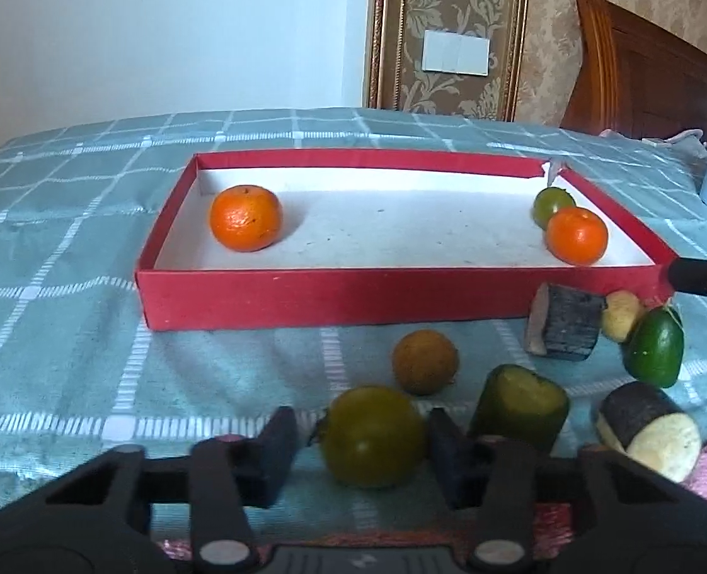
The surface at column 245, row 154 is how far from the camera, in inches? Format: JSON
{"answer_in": 13.9}

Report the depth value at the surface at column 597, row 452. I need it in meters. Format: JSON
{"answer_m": 0.087}

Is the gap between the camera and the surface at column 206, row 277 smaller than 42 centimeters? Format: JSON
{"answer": true}

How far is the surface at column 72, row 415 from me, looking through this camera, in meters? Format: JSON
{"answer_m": 0.161}

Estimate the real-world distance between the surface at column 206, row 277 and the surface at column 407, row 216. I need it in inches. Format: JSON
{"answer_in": 7.1}

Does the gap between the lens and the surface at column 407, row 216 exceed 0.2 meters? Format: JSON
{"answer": true}

